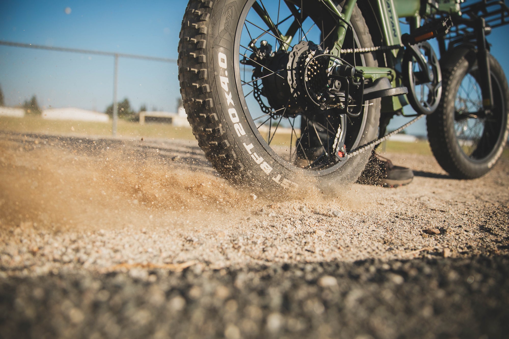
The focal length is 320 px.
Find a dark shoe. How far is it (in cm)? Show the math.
Position in the image: (384, 173)
Endpoints: (363, 170), (412, 177)
Size in the image = √((412 - 363)² + (177 - 170)²) = 49 px
True size ≈ 13.7 cm
Depth = focal length × true size / size in the image = 320 × 13.7 / 49 = 89.5 cm
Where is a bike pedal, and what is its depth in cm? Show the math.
Position in the image: (428, 31)
Endpoints: (402, 42), (452, 22)
Size in the image = √((452 - 402)² + (42 - 22)²) = 54 px
True size ≈ 12.3 cm
Depth = focal length × true size / size in the image = 320 × 12.3 / 54 = 72.9 cm
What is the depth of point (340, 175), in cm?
66.4
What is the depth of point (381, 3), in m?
0.76
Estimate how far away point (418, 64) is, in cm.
80.3
